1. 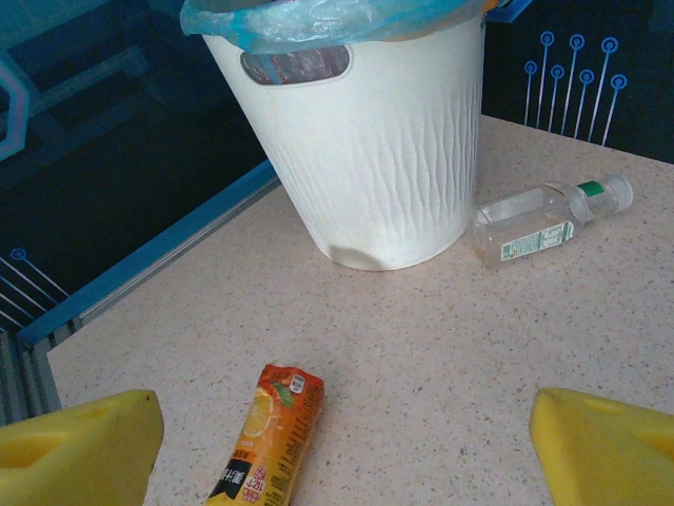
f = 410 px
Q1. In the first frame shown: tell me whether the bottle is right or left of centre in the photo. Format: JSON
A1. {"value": "right"}

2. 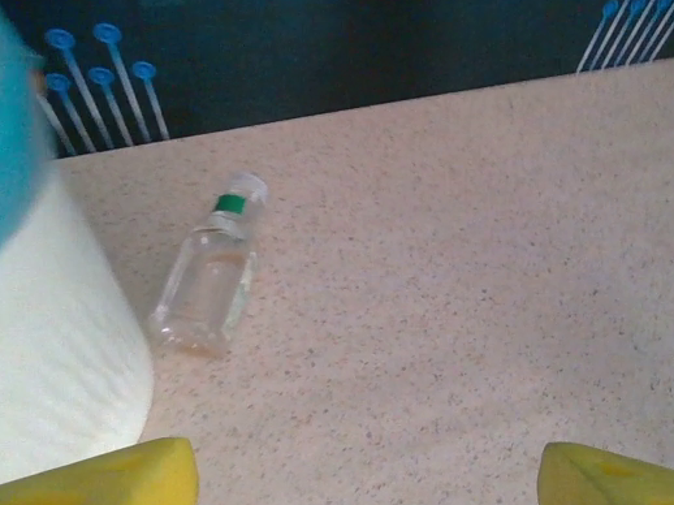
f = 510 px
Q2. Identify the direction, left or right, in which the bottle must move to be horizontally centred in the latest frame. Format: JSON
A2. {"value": "right"}

